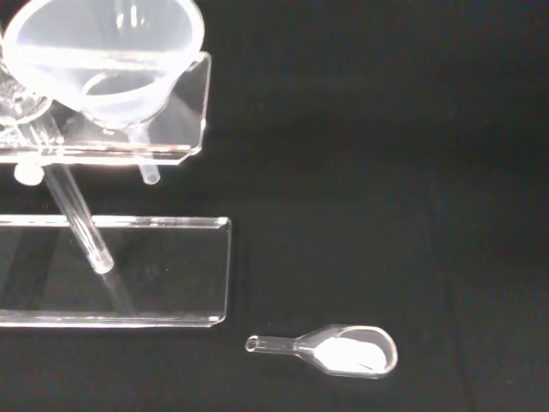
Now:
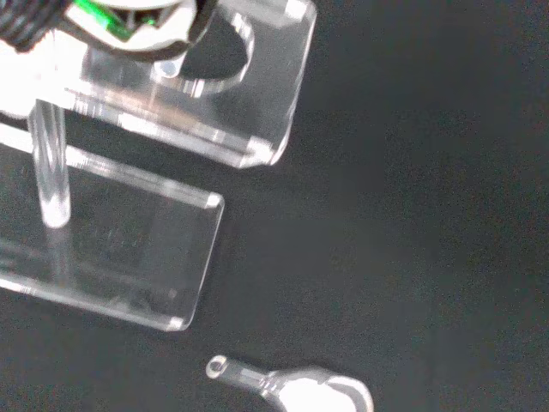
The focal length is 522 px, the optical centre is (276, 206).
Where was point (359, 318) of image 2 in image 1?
[366, 276]
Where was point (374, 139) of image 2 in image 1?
[344, 134]
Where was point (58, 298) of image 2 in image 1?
[121, 325]
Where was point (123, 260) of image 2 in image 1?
[163, 284]
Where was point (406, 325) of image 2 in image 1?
[409, 272]
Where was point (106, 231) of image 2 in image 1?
[145, 267]
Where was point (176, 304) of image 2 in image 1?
[211, 305]
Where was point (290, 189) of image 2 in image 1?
[282, 194]
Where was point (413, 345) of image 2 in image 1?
[420, 285]
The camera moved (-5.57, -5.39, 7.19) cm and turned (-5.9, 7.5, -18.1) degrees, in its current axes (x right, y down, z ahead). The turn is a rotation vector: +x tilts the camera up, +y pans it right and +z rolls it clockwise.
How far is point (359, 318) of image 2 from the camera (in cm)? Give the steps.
In image 1: (366, 276)
Lens distortion: small
With the camera's turn undone = (366, 276) rotated by (5.9, -7.5, 18.1) degrees = (280, 235)
Disparity in y = 235 - 318 = -83 px
Pixels from centre = 235 - 206 = 29 px
Depth = (focal length * move down - pixels from centre * move ahead) / disparity = (522 * (-5.39) - 29 * 7.19) / (-83) = (-2813.58 - 208.51) / (-83) = -3022.09 / (-83) = 36.4 cm
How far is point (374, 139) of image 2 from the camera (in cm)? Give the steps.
In image 1: (344, 134)
Lens distortion: small
With the camera's turn undone = (344, 134) rotated by (5.9, -7.5, 18.1) degrees = (304, 95)
Disparity in x = 304 - 374 = -70 px
Pixels from centre = 304 - 276 = 28 px
Depth = (focal length * move right - pixels from centre * move ahead) / disparity = (522 * (-5.57) - 28 * 7.19) / (-70) = (-2907.54 - 201.32) / (-70) = -3108.86 / (-70) = 44.4 cm
